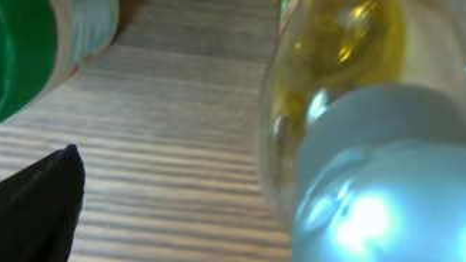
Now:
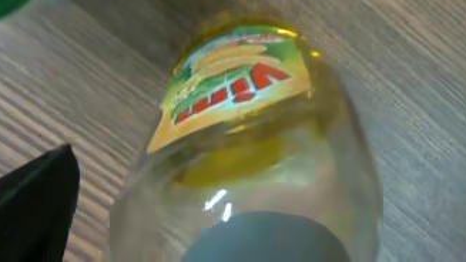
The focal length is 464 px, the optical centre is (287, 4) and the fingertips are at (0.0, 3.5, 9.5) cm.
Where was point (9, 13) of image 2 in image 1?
[49, 81]
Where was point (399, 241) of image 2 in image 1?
out of view
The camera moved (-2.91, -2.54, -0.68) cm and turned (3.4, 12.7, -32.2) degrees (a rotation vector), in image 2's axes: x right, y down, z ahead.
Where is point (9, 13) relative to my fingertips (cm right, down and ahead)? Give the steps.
Match in image 1: (49, 81)
Lens distortion: small
Without the rotation = (49, 81) rotated by (-3.4, -12.7, 32.2) degrees = (-110, -71)
Shift in x = -110 − 9 = -119 px
Pixels from centre = -110 − 287 = -397 px
Depth = (focal length × move right − pixels from centre × move ahead) / shift = (464 × (-2.91) − (-397) × (-0.68)) / (-119) = (-1350.24 − 269.96) / (-119) = -1620.2 / (-119) = 13.6 cm
Right of the camera = (x − centre x) × depth / focal length = (9 − 287) × 13.6 / 464 = -8.1 cm
Down from the camera = (y − centre y) × depth / focal length = (13 − 4) × 13.6 / 464 = 0.3 cm
From the fingertips = (right, down, depth) − fingertips = (-8.1, 0.3, 13.6) − (0.0, 3.5, 9.5) = (-8.1, -3.2, 4.1) cm
Between the fingers? no
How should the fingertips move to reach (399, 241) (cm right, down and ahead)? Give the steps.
Match in image 1: out of view, so can't triangulate
Estimated depth ≈ 23.4 cm
Right of the camera ≈ 5.7 cm
Down from the camera ≈ 12.1 cm
From the fingertips = (right, down, depth) − fingertips = (5.7, 12.1, 23.4) − (0.0, 3.5, 9.5) = (5.7, 8.6, 13.9) cm
Between the fingers? no
